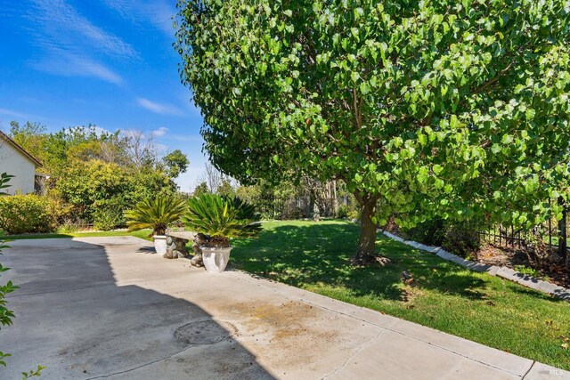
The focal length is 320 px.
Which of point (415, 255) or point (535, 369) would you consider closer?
point (535, 369)

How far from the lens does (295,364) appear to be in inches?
118

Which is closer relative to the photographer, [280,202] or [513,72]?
[513,72]

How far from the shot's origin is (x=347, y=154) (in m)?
4.38

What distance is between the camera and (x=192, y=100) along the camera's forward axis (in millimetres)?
6512

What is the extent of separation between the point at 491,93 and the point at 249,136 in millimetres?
3422

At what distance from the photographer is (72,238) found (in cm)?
1282

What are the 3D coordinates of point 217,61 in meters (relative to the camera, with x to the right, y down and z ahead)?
(-0.96, -1.82, 4.55)

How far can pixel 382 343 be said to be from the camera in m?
3.41

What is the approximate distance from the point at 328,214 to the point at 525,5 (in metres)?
20.5

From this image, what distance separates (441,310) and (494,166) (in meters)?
2.23

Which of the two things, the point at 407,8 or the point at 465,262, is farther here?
the point at 465,262

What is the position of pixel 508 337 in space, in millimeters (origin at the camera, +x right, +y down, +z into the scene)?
(2596, 1720, 3719)

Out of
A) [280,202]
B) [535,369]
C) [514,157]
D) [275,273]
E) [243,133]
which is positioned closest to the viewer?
[535,369]

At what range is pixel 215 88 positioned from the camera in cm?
514

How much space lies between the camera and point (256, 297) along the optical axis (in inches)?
199

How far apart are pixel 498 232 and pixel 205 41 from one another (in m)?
8.58

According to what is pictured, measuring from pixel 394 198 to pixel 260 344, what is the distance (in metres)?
2.26

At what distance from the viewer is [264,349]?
3295mm

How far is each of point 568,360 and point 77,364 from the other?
4.73 metres

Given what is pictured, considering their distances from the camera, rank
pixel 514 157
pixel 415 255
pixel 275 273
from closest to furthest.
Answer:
pixel 514 157 < pixel 275 273 < pixel 415 255

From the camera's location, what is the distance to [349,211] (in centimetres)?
2064

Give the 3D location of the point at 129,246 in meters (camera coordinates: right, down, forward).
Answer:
(-5.38, 1.94, 11.06)
